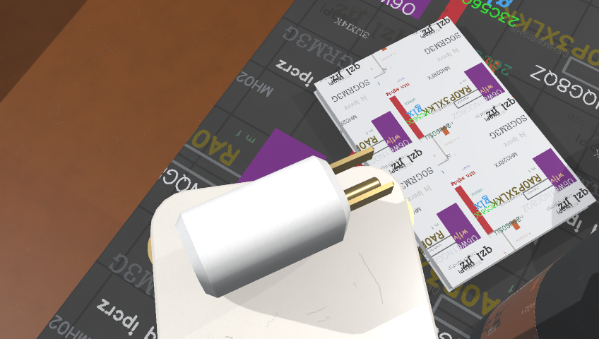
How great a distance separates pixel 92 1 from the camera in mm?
1607

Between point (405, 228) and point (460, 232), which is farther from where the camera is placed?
point (460, 232)

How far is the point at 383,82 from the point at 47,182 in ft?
3.45

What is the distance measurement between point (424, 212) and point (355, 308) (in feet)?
1.06

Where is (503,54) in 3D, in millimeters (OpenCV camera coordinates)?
(181, -102, 596)

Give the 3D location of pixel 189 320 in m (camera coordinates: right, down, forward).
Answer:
(-0.034, 0.047, 0.207)

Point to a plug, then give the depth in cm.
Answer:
[273,222], 18.8 cm

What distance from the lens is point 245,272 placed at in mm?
192

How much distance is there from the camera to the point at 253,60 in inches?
23.35

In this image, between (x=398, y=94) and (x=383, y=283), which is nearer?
(x=383, y=283)

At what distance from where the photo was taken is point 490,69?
1.881 feet

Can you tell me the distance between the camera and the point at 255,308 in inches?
8.22

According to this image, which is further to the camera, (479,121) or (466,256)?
(479,121)

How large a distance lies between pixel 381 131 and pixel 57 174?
1.05 metres

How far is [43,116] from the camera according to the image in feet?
4.87

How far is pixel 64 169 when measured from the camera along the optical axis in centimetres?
143.5

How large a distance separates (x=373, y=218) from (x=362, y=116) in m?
0.34

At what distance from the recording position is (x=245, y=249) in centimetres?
18.6
